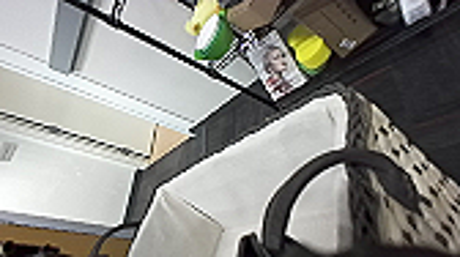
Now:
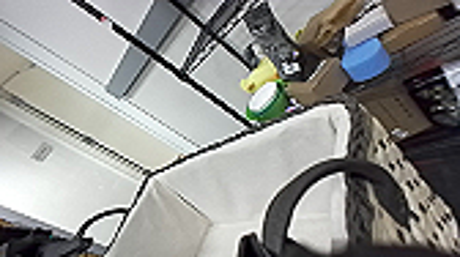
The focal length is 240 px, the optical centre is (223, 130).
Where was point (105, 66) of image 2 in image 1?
[37, 38]
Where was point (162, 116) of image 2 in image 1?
[121, 85]
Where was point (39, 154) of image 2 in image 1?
[4, 154]
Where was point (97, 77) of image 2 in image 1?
[35, 54]
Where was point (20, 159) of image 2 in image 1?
out of view
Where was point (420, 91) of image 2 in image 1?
out of view
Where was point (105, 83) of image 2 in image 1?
[46, 59]
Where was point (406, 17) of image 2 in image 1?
out of view
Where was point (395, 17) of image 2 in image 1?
out of view
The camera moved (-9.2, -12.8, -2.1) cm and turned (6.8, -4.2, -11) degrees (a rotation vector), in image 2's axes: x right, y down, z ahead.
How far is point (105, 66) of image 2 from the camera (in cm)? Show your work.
Match in image 1: (37, 38)
Lens distortion: small
With the camera's turn undone = (37, 38) rotated by (-6.8, 4.2, 11) degrees = (87, 44)
Parallax in y = 44 - 66 = -22 px
Pixels from centre = 44 - 130 = -86 px
Depth = (focal length × move down - pixels from centre × move ahead) / parallax = (240 × (-12.8) - (-86) × (-2.1)) / (-22) = (-3072 - 180.6) / (-22) = -3252.6 / (-22) = 147.8 cm
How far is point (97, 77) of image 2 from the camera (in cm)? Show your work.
Match in image 1: (35, 54)
Lens distortion: small
With the camera's turn undone = (35, 54) rotated by (-6.8, 4.2, 11) degrees = (81, 57)
Parallax in y = 57 - 77 = -20 px
Pixels from centre = 57 - 130 = -73 px
Depth = (focal length × move down - pixels from centre × move ahead) / parallax = (240 × (-12.8) - (-73) × (-2.1)) / (-20) = (-3072 - 153.3) / (-20) = -3225.3 / (-20) = 161.3 cm
